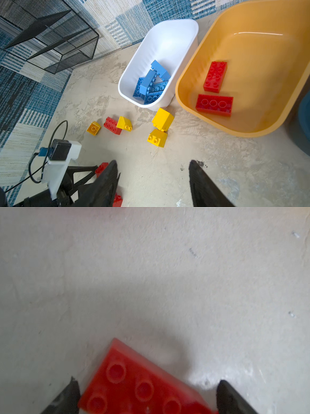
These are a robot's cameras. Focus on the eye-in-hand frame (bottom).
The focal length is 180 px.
Sideways move to line up with the red lego at (143, 405), please.
-> 0.2 centimeters to the left.
What's the depth to the red lego at (143, 405)?
a: 8.6 centimeters
b: 18.2 centimeters
-> a
